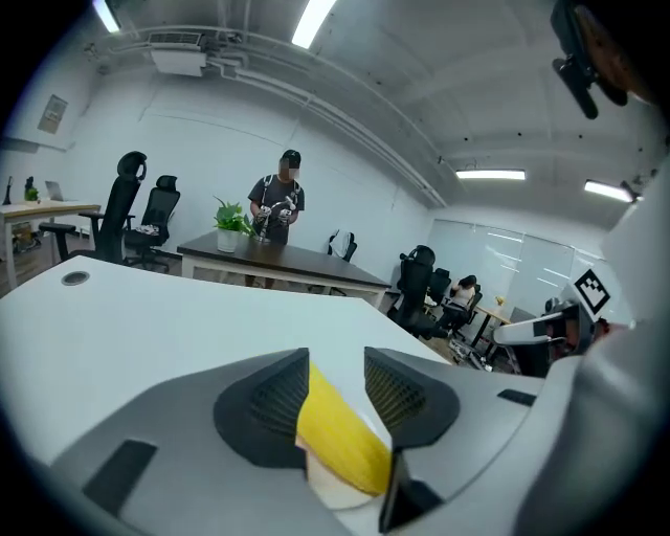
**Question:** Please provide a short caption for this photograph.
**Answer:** A gripper is positioned around a yellow object in a white-walled office.

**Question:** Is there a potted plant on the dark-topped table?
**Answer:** Yes, there is a potted plant.

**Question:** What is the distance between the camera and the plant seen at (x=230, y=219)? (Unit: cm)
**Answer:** 58 cm

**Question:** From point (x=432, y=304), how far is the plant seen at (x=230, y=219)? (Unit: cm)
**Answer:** 310 cm

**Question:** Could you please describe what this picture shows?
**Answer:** The picture shows a wide-angle view of an office with desks, black chairs and people in the background, while a gripper with dark jaws is in the foreground near a yellow object.

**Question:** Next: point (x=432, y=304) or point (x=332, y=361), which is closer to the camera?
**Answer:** point (x=332, y=361)

